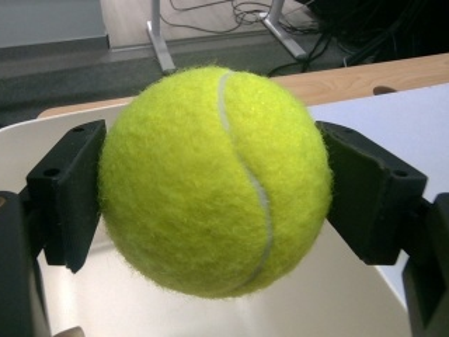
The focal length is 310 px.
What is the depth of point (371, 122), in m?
0.421
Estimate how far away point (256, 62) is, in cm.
174.7
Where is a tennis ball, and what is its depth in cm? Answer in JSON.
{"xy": [215, 180], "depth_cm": 7.4}
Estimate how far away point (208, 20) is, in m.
2.022
